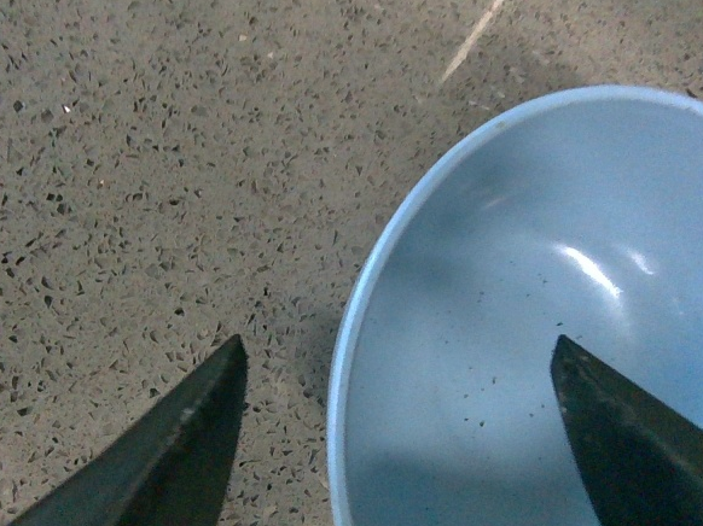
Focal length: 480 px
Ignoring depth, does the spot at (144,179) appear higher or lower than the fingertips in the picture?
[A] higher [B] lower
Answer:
[A] higher
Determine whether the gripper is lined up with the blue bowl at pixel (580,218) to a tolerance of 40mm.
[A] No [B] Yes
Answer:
[A] No
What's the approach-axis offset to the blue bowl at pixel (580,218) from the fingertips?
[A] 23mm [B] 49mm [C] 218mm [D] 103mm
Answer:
[B] 49mm
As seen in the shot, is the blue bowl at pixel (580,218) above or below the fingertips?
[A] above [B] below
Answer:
[A] above
